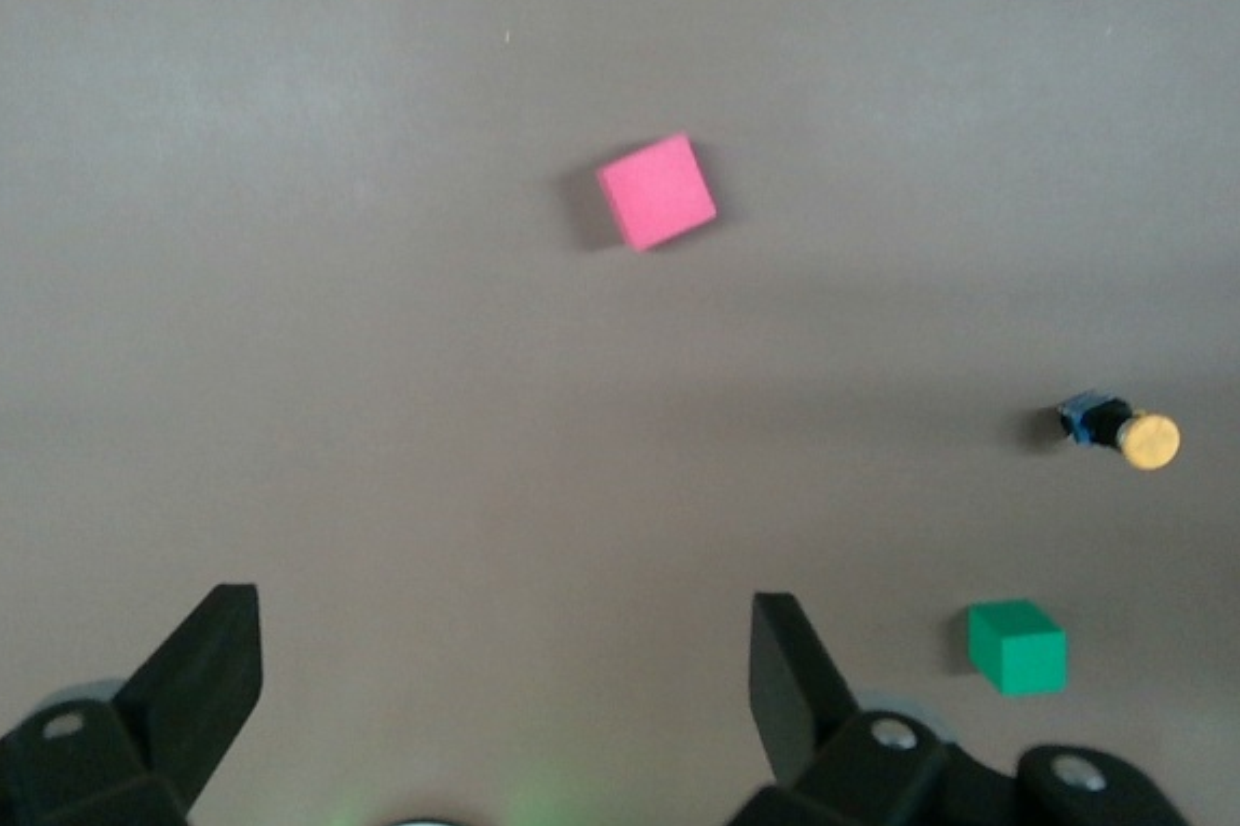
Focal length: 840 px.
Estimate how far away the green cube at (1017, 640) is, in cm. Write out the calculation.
True size ~ 7.0 cm
Opposite edges: (1017, 600), (1017, 693)
Size in pixels = 693 - 600 = 93 px
Distance from the camera = focal length * true size / size in pixels = 840 * 7.0 / 93 = 63.2 cm
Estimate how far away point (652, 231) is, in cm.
55.9
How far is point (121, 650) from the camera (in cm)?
66.5
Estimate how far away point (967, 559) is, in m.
0.669
